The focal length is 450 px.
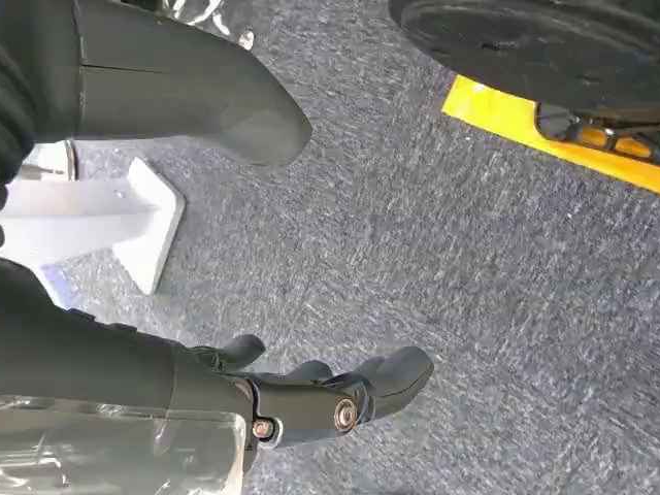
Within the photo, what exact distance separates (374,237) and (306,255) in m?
0.17

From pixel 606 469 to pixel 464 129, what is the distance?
542 millimetres

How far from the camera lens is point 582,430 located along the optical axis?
64.7 centimetres

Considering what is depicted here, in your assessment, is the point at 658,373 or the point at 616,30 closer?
the point at 616,30

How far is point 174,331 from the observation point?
122.6 cm

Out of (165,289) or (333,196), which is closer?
(333,196)

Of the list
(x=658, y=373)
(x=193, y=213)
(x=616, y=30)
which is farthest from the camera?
(x=193, y=213)

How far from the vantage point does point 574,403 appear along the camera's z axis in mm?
652

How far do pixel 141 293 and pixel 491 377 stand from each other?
1.02m

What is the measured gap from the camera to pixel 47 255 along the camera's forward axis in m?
1.07

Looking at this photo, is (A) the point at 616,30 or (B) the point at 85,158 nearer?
(A) the point at 616,30

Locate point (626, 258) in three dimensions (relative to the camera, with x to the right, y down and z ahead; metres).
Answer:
(0.398, 0.015, 0.613)

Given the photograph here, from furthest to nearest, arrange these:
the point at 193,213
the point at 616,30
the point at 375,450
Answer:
the point at 193,213 → the point at 375,450 → the point at 616,30

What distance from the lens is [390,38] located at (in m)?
0.82

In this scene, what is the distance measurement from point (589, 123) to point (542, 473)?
1.687ft

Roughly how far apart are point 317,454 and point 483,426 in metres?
0.37

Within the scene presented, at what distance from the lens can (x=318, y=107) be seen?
0.92 meters

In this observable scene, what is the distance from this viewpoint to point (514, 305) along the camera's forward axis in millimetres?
700

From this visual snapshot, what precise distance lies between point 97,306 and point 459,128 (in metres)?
1.32

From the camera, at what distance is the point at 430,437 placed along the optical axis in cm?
78.4

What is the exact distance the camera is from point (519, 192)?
2.276ft

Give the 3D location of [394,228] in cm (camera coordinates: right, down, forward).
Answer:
(11.6, -3.5, 82.2)

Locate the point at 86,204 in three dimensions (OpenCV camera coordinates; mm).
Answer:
(-639, -112, 1136)
